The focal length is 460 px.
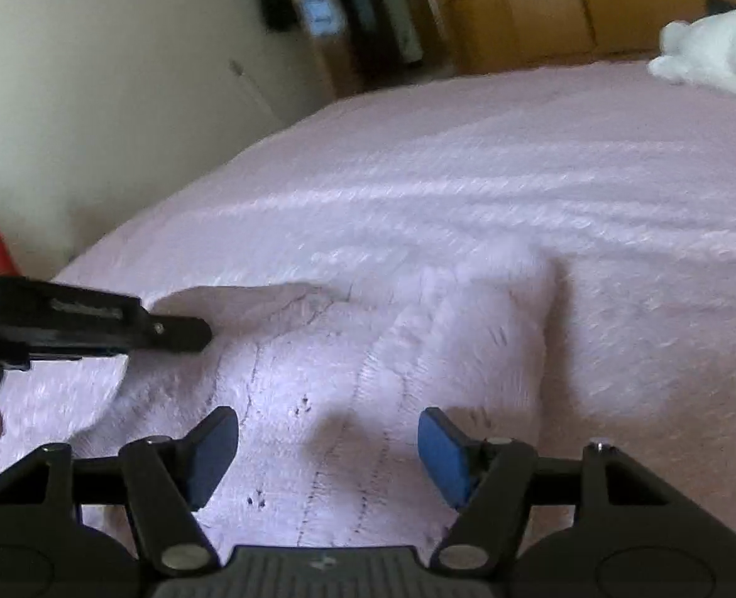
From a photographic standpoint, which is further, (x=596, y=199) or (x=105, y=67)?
(x=105, y=67)

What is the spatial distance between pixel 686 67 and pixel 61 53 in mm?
2188

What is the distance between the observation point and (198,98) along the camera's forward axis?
7.166ft

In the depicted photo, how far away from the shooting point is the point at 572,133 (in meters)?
0.635

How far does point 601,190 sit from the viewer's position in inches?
18.15

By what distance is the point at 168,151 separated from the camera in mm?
2043

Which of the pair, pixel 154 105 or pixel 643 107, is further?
pixel 154 105

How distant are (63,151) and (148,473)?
202.7 cm

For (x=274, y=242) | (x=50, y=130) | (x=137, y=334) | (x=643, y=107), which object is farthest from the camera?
(x=50, y=130)

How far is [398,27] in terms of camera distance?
10.185 ft

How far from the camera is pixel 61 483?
65 mm

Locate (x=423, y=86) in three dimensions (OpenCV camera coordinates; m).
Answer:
(0.172, -0.623, 1.290)

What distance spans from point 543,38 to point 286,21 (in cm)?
158.3

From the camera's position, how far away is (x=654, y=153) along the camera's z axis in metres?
0.506

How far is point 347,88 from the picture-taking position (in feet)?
9.454

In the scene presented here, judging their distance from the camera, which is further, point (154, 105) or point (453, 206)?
point (154, 105)

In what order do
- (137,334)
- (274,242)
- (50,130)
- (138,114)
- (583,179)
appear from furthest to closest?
(138,114) > (50,130) > (274,242) > (583,179) > (137,334)

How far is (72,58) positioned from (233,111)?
3.248 ft

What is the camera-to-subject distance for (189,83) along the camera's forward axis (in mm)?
2127

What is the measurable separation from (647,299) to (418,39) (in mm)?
3388

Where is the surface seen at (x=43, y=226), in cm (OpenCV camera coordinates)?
(-127.4, -29.5, 153.4)

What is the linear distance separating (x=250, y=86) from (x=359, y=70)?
3.174ft

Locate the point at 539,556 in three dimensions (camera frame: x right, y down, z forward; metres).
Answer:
(0.024, 0.035, 0.055)
